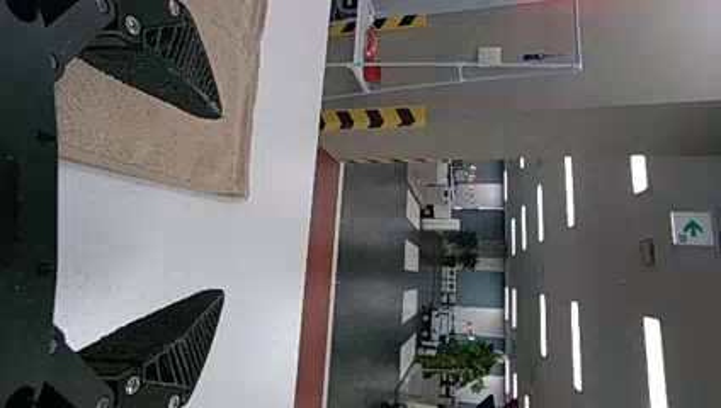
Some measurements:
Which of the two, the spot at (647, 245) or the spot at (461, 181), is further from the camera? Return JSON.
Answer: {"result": "spot at (461, 181)"}
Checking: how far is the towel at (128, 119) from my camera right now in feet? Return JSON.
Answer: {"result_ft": 0.8}
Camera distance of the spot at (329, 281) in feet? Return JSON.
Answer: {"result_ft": 9.8}
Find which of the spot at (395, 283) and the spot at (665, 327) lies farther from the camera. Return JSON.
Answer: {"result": "spot at (395, 283)"}
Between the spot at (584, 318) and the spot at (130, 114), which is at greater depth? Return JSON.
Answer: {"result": "spot at (584, 318)"}
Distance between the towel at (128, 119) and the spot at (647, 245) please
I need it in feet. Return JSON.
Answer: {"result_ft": 13.8}
